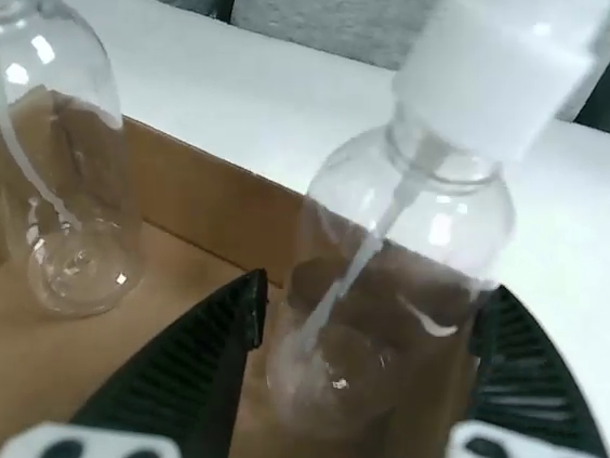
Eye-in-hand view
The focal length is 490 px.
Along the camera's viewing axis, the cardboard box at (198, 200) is 168 millimetres out.
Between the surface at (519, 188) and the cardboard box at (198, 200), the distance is 151 millimetres.
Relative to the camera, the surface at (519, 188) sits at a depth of 230 millimetres.
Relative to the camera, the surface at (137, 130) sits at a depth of 157 millimetres.
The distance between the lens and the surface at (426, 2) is 243 millimetres.
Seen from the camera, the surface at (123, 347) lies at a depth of 158 millimetres.
